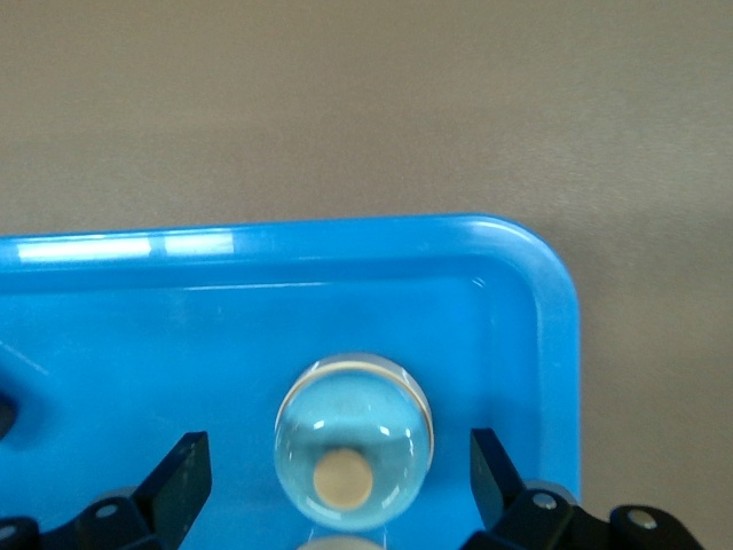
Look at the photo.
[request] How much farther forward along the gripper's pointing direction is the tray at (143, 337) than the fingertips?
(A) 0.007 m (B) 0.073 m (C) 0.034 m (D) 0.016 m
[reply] C
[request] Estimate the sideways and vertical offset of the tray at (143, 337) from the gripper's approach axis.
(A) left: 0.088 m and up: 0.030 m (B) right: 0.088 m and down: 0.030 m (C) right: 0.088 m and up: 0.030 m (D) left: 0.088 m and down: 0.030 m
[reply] A
